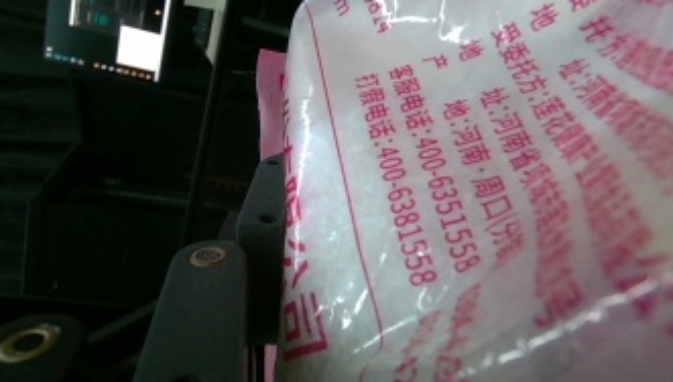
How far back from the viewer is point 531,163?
7.7cm

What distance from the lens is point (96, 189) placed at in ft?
5.32

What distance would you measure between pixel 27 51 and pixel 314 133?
2.17m

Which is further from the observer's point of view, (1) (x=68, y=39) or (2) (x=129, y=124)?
(2) (x=129, y=124)

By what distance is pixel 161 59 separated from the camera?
1652 millimetres

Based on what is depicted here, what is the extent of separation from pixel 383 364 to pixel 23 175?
7.657ft

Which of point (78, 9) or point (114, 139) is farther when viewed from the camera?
point (114, 139)

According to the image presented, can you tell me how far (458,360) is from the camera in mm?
62

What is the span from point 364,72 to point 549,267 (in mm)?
55

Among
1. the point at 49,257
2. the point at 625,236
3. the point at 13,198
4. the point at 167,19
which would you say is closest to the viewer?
the point at 625,236

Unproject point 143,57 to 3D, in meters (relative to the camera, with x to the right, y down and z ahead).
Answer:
(-0.718, -0.495, 1.631)

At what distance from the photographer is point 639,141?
0.226 ft

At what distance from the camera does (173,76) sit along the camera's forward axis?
1689 mm

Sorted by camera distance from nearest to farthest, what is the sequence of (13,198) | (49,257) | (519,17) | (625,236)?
(625,236) → (519,17) → (49,257) → (13,198)

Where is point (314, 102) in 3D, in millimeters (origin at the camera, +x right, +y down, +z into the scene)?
(-5, -19, 95)

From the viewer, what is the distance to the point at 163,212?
5.133ft

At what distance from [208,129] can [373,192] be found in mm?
1161

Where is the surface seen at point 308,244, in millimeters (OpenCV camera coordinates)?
(-5, 10, 80)

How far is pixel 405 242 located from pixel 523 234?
0.02m

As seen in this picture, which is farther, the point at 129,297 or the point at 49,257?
the point at 129,297

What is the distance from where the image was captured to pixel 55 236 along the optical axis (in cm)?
146.5

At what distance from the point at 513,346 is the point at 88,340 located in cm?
5.9

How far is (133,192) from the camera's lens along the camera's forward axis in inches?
66.81
